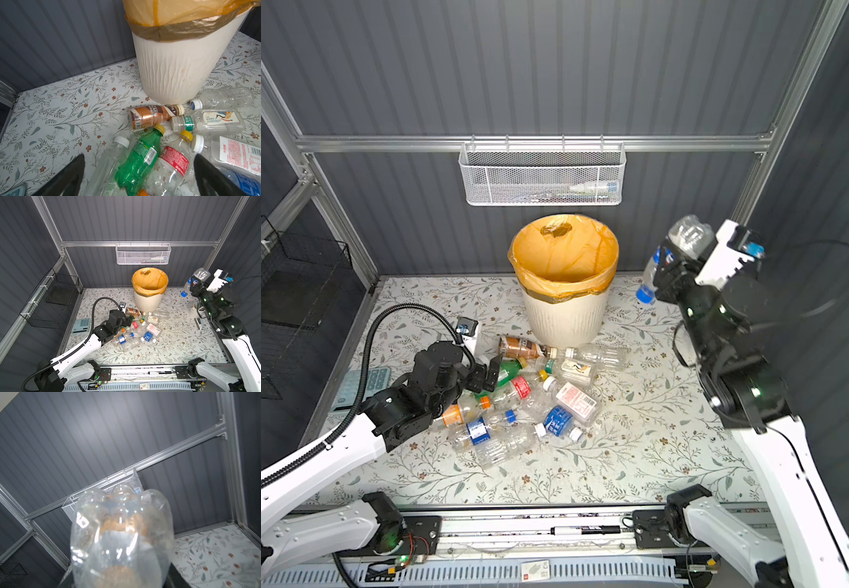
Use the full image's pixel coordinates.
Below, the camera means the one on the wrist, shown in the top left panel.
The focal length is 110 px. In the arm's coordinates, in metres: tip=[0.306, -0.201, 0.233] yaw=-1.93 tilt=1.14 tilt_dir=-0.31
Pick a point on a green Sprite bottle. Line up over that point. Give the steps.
Green Sprite bottle: pixel (139, 163)
Where the gripper would land: (146, 179)
Offset right in the picture ≈ -0.013 m
Offset up in the picture ≈ 0.025 m
Picture right, in the arm's axes = (cos(yaw), sin(yaw)) = (cos(-1.93), sin(-1.93)) = (-0.352, -0.936)
Picture up, in the arm's axes = (-sin(yaw), cos(yaw)) = (0.936, -0.352)
Move = offset right × picture right + offset up × picture up = -0.013 × (-0.352, -0.936) + 0.025 × (0.936, -0.352) = (0.028, 0.003) m
Target = tip + move = (0.306, -0.201) + (0.028, 0.003) = (0.334, -0.198) m
Distance to move = √(0.028² + 0.003²) = 0.028 m
Lined up already (within 0.02 m)? 0.028 ≥ 0.02, so no
